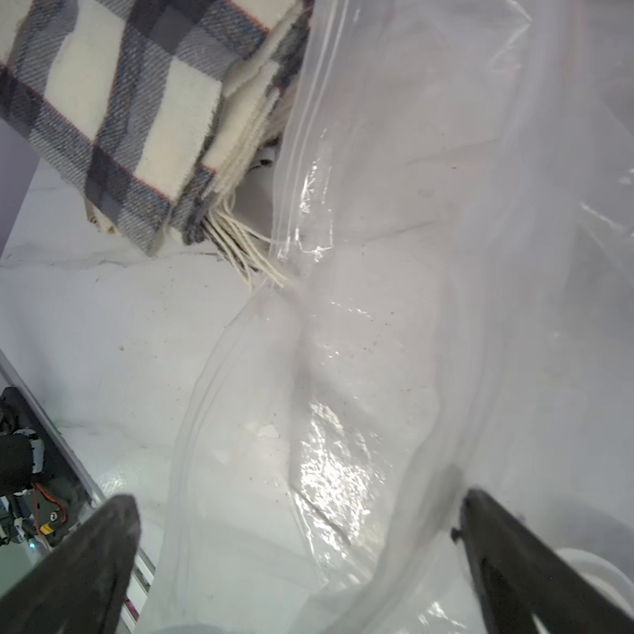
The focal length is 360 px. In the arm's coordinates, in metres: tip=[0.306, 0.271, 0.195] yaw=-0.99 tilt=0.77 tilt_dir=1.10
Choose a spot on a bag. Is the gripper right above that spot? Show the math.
Bag: at (451, 274)
Spot straight below the gripper: (405, 436)
Error right in the image ≈ 0.039 m
Error up in the image ≈ 0.106 m
Image right, in the arm's axes = (cos(yaw), sin(yaw)) = (cos(-0.99), sin(-0.99)) = (0.549, -0.836)
Image up, in the arm's axes = (-sin(yaw), cos(yaw)) = (0.836, 0.549)
Move = error right × image right + error up × image up = 0.039 × (0.549, -0.836) + 0.106 × (0.836, 0.549) = (0.110, 0.026) m
New position = tip + move = (0.306, 0.271) + (0.110, 0.026) = (0.416, 0.297) m
Length of the move = √(0.110² + 0.026²) = 0.113 m
Lined up (within 0.02 m)? 0.113 ≥ 0.02, so no
